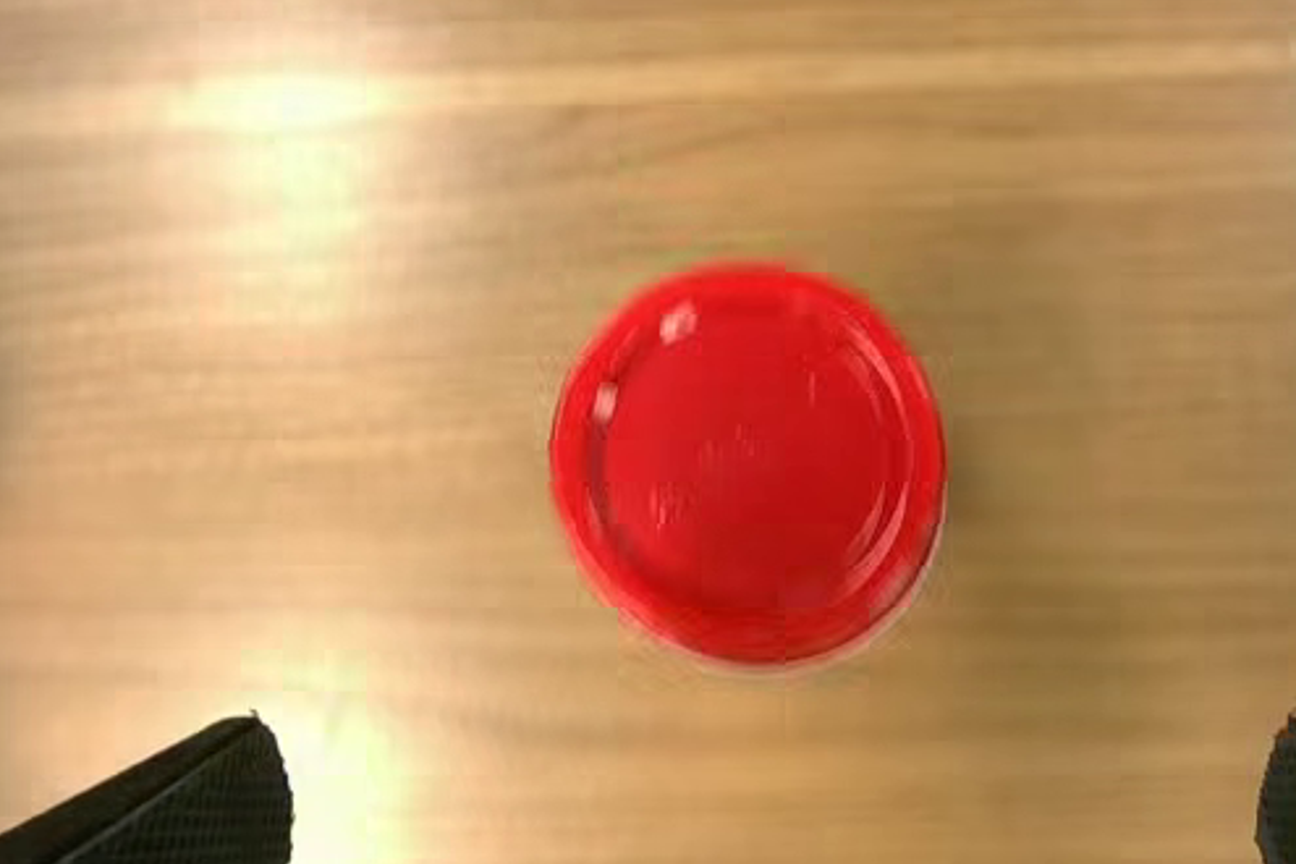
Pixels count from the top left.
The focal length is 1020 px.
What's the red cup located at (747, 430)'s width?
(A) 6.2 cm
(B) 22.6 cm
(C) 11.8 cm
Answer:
(A)
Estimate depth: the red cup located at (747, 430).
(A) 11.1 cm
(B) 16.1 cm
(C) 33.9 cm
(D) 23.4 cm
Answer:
(B)
